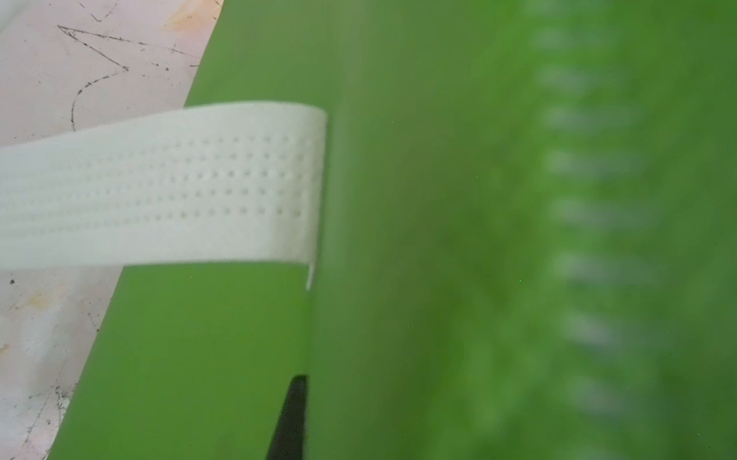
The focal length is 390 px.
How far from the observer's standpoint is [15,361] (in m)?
0.186

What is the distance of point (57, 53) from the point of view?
0.710 ft

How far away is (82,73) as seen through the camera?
0.222 m

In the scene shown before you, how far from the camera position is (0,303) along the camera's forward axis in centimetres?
18.6

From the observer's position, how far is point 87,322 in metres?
0.203

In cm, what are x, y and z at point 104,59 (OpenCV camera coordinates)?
(-17.7, -10.7, 23.0)

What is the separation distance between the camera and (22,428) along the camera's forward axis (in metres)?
0.184

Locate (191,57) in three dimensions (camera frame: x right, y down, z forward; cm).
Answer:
(-13.0, -11.9, 26.0)

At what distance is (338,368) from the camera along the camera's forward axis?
75 millimetres

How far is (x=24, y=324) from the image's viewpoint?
189 millimetres

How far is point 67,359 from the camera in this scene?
0.644ft
